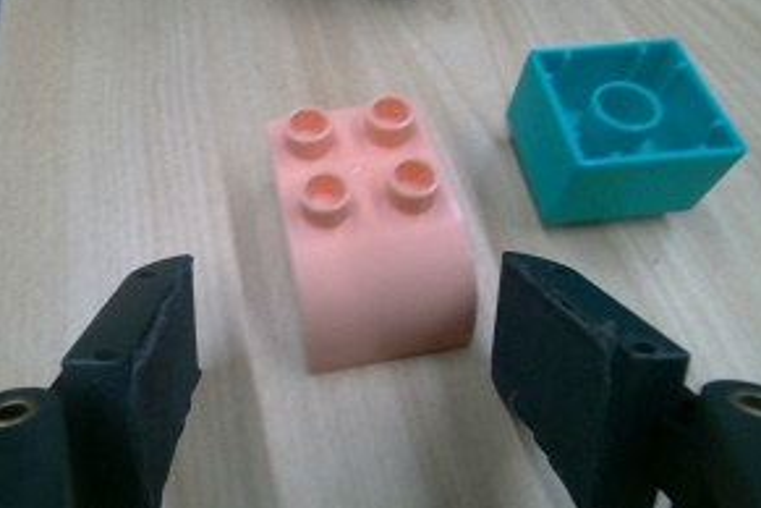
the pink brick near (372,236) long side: 4.9 cm.
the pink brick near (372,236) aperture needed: 3.1 cm.
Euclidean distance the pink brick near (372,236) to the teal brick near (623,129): 5.4 cm.
